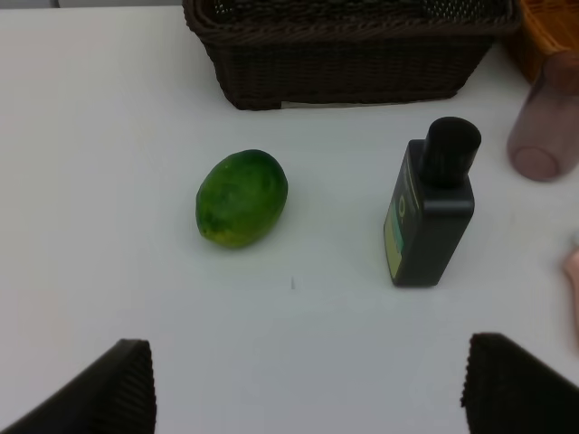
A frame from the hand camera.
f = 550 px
the green fruit at pixel (x=242, y=197) from gripper fingertips (inches)	11
